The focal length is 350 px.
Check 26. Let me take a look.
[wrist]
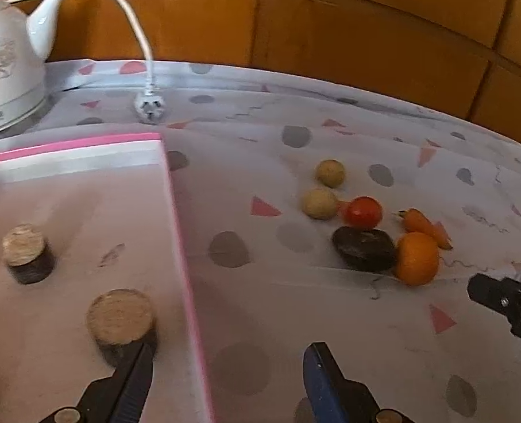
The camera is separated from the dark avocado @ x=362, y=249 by 9 inches.
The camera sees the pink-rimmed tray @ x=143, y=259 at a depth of 9 inches.
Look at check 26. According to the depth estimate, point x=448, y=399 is 7 inches from the camera.
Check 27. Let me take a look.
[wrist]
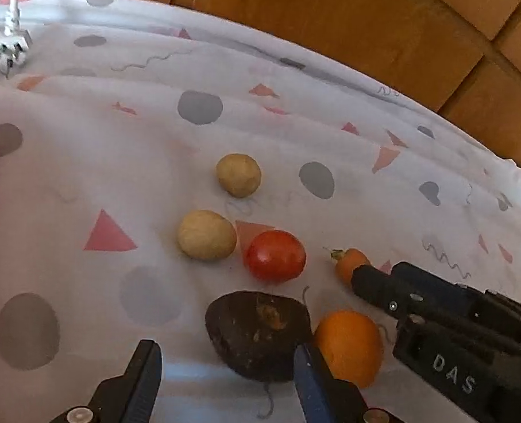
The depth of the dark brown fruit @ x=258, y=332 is 5 inches.
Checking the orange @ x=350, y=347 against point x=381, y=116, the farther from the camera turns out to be point x=381, y=116.
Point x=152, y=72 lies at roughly 10 inches from the camera.
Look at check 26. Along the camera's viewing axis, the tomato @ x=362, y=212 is 11 inches out.
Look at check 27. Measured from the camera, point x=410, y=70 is 16 inches away.
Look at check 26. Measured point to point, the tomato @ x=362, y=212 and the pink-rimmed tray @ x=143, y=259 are 7 inches apart.
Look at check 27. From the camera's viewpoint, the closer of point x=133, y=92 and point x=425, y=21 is point x=133, y=92.
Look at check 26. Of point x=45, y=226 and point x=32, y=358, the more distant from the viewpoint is point x=45, y=226.
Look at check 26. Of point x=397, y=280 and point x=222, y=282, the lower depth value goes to point x=222, y=282.
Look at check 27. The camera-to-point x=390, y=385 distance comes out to 7 inches.
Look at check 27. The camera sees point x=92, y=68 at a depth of 9 inches.
